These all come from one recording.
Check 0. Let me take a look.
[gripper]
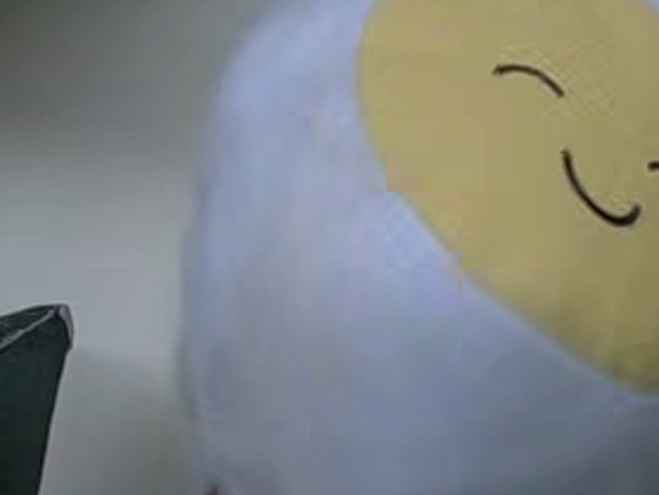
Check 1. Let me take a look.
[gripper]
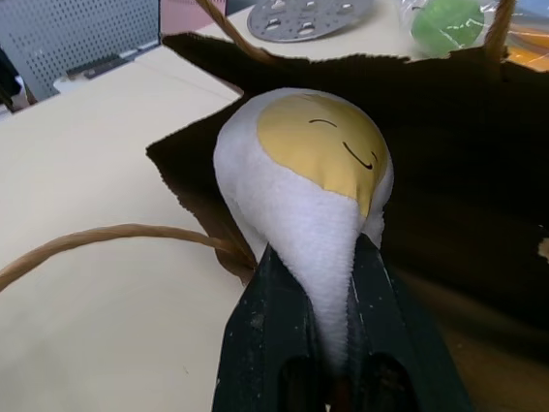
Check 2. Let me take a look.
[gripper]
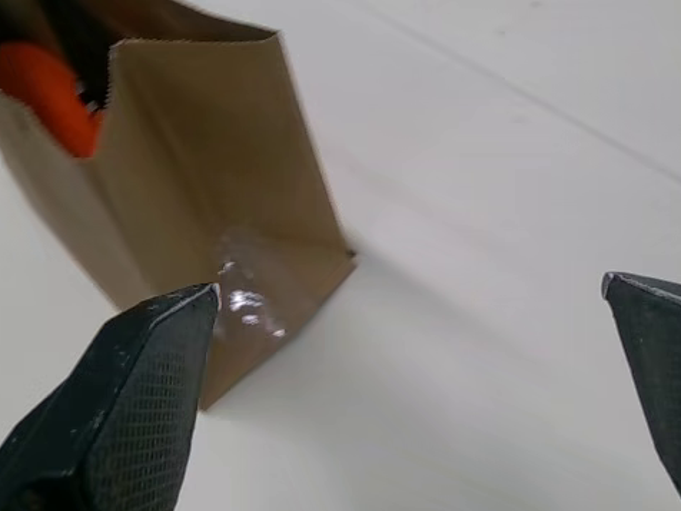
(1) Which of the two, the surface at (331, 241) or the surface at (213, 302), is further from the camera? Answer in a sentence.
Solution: The surface at (331, 241) is farther.
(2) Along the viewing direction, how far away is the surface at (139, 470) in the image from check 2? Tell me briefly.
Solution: 2.8 inches or so.
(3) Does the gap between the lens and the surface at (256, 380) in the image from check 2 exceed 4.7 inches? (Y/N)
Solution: Y
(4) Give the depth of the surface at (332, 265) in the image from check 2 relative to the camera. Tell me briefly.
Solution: 11.2 inches, roughly.
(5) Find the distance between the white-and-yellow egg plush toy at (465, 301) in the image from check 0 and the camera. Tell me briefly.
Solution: 3.0 inches.
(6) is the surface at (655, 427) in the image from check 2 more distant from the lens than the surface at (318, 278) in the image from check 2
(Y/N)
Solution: N
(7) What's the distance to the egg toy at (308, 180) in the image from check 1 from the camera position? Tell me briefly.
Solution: Looks like 2.9 inches.
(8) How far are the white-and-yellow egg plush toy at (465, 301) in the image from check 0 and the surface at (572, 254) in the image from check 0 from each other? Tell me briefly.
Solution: 0.6 inches
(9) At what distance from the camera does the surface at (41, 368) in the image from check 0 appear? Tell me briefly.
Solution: Depth: 3.6 inches.
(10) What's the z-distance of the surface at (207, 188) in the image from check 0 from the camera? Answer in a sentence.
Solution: The camera is 3.8 inches from the surface at (207, 188) in the image from check 0.
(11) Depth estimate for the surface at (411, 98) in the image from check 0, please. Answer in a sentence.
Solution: I'd say 3.6 inches.
